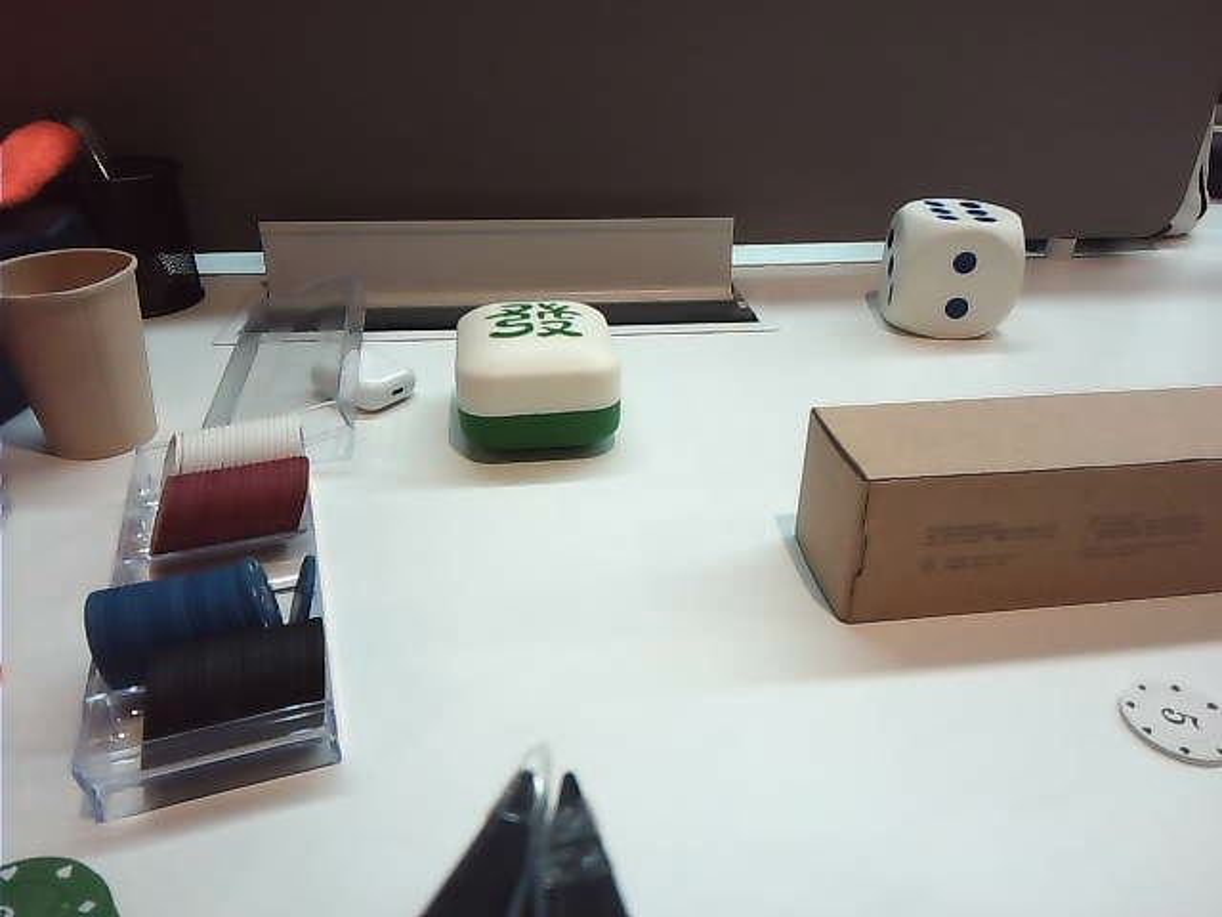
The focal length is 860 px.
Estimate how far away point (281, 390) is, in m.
0.530
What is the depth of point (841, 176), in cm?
72.1
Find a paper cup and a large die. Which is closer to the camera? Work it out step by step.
Paper cup: pixel (79, 348), depth ≈ 42.7 cm
Large die: pixel (951, 264), depth ≈ 59.5 cm
Compare the depths: 42.7 < 59.5
Answer: paper cup
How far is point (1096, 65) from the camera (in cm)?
69.5
